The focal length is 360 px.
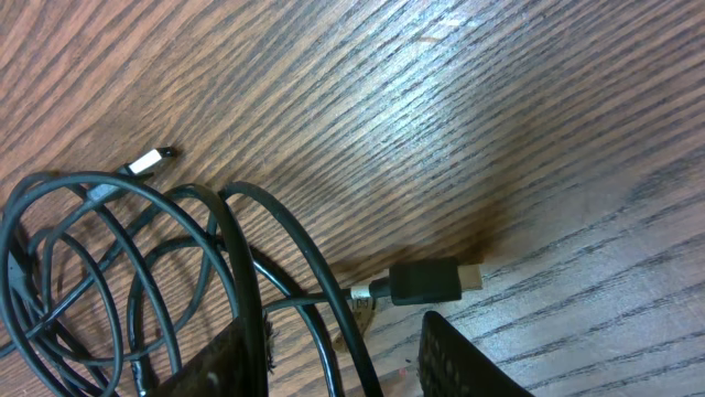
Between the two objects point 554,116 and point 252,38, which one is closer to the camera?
point 554,116

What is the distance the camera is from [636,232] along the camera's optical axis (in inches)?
3.75

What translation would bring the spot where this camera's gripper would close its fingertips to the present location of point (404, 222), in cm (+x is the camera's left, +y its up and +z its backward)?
(-1.8, 2.7, -2.0)

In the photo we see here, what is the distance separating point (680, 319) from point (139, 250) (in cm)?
19.4

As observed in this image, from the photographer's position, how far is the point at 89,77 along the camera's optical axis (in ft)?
0.464

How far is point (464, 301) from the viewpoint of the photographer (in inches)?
4.58

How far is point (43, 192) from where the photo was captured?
152 millimetres

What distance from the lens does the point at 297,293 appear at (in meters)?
0.134

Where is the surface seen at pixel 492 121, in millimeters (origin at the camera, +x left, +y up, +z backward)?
(-40, 21, -99)

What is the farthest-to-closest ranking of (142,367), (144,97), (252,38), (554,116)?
(142,367)
(144,97)
(252,38)
(554,116)

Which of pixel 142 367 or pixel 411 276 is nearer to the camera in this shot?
pixel 411 276

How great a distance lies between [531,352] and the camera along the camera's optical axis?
113 millimetres

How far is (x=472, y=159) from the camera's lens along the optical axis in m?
0.104

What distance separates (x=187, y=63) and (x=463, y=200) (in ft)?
0.343

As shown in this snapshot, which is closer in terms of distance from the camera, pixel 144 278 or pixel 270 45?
pixel 270 45

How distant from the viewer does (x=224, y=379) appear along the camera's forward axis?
0.203ft

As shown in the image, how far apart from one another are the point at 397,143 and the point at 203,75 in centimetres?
7.2

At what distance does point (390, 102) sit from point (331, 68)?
0.021 m

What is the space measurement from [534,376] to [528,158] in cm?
7.2

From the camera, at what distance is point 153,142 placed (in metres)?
0.140

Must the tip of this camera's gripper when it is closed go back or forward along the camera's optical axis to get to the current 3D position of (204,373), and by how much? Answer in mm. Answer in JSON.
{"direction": "back", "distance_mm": 32}

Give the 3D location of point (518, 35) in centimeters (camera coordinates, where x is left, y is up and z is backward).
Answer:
(-4.4, 4.2, -9.2)

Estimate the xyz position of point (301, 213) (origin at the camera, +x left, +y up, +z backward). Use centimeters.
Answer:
(1.7, -0.6, -12.7)

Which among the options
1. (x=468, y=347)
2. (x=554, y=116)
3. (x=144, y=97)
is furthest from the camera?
(x=144, y=97)

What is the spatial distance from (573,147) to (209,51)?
4.58 inches

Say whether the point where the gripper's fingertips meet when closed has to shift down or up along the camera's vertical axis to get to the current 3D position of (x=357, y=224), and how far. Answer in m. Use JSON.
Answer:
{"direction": "up", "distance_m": 0.025}

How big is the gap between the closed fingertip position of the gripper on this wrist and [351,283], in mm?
34
